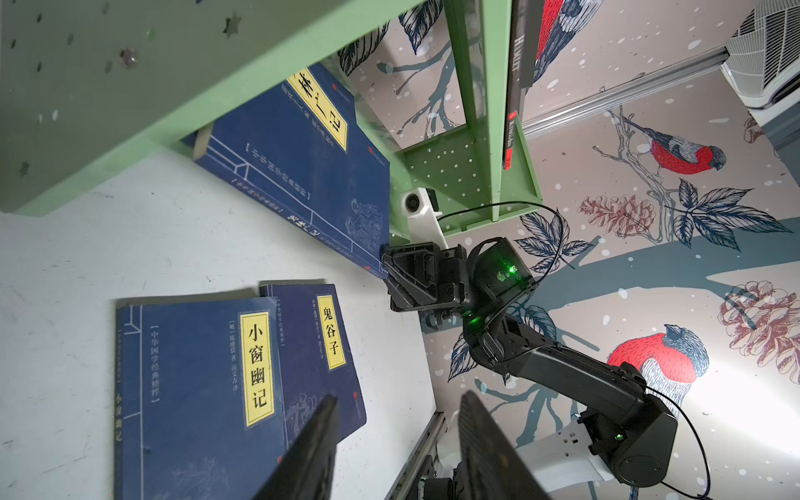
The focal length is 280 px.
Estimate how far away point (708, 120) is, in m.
0.726
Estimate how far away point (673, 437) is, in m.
0.345
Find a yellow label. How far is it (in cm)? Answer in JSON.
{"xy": [256, 356], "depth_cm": 27.3}
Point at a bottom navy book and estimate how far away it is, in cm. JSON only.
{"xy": [229, 370], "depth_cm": 24.7}
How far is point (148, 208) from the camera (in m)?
0.227
